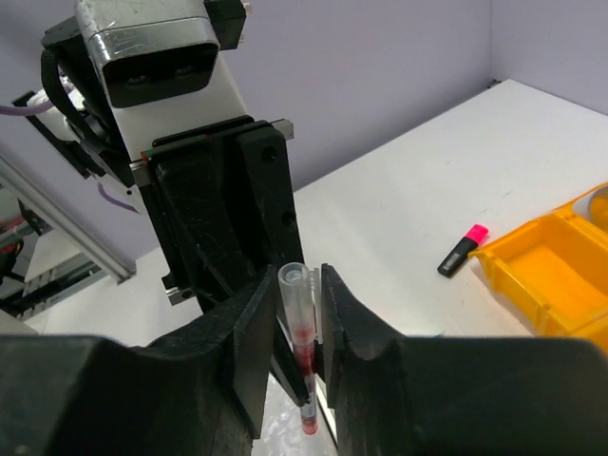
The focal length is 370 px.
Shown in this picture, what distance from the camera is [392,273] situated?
2.016 feet

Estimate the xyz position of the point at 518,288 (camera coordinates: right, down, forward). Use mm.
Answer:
(259, 79, 465)

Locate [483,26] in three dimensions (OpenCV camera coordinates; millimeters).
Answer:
(391, -456, 844)

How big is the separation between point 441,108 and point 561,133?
0.30 m

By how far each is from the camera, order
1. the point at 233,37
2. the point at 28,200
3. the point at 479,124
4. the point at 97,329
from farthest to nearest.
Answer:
the point at 479,124
the point at 97,329
the point at 28,200
the point at 233,37

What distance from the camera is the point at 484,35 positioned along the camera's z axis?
86.0 centimetres

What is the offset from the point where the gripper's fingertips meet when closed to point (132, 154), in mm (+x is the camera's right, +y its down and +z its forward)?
(-73, -50, 12)

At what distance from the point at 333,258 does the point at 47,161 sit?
551 millimetres

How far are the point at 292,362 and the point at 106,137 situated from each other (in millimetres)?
194

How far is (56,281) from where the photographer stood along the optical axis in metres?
0.92

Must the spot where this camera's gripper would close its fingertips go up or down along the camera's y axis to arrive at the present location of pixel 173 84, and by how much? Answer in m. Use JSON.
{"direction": "up", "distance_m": 0.074}

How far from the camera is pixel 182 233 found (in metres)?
0.17

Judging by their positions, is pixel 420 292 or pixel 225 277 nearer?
pixel 225 277

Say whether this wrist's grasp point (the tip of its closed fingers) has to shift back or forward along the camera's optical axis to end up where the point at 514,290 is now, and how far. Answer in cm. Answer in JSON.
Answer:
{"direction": "forward", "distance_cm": 32.9}

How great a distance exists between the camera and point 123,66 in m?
0.12

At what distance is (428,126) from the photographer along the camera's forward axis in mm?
856

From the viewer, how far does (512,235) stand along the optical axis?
21.37 inches

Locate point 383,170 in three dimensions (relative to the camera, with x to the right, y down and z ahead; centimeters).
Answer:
(15.2, -11.8, 80.3)

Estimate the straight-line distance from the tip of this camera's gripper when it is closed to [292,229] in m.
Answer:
0.04

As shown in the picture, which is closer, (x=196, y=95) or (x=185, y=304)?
(x=196, y=95)

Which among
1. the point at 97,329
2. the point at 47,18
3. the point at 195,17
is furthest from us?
the point at 97,329

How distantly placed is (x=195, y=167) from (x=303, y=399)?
4.48 inches

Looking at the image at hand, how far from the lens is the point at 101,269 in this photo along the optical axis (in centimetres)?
89.4

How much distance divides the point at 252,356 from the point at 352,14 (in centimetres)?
76.9

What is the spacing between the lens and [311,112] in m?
0.81
